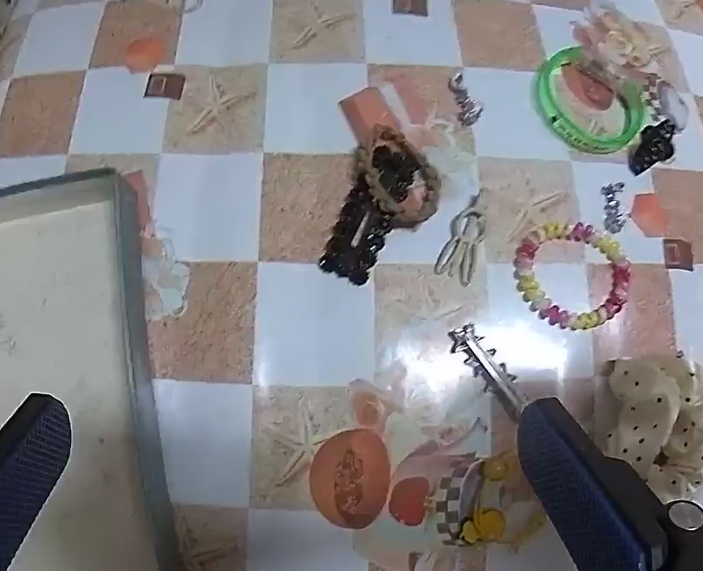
the spot at pixel (193, 566) depth - 24.8cm
camera range to the spot at pixel (363, 502) - 26.2cm
the spot at pixel (460, 443) range from camera - 27.2cm
camera-nearest of the spot at pixel (132, 553) and the spot at pixel (616, 166) - The spot at pixel (132, 553)
range to the spot at pixel (304, 247) - 29.1cm
depth at the spot at pixel (356, 47) - 32.4cm
